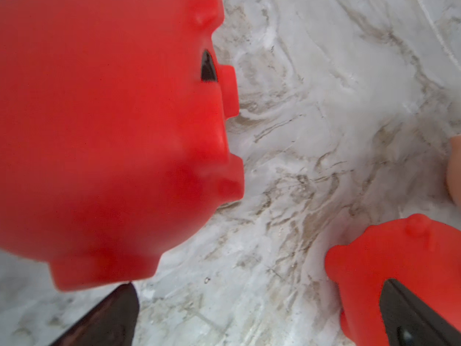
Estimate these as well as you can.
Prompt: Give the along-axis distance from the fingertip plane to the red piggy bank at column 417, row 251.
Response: 2.0 in

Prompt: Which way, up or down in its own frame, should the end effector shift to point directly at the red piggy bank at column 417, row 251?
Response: down

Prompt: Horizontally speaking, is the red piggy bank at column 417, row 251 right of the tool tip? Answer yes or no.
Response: yes

